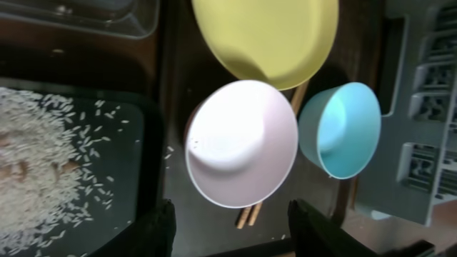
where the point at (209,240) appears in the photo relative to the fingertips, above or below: below
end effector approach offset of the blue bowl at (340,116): 0.23 m
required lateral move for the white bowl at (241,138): right
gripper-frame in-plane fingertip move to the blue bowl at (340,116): 0.16 m right, 0.06 m down
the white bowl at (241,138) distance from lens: 0.26 m
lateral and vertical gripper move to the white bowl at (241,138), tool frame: 0.01 m right, 0.05 m down
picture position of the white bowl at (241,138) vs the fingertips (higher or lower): higher
